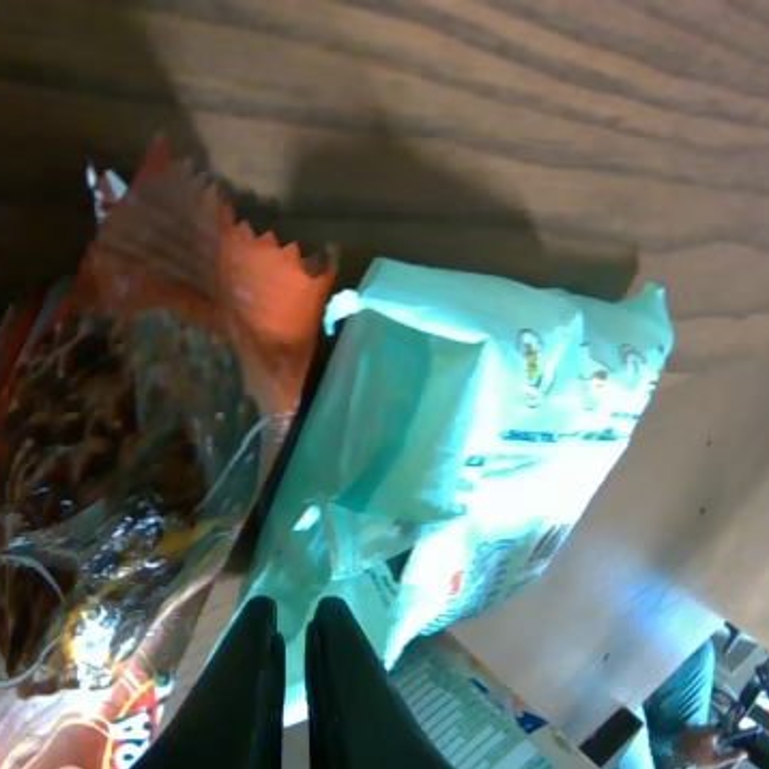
Answer left or right: which side of the hand is the packet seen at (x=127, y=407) on in the photo?
left
Seen from the wrist camera, is moving the light green toilet tissue pack toward the packet a move to the right or to the left?
left
The packet stays put; to reach it, must the light green toilet tissue pack move farther from the camera or closer to it?
closer
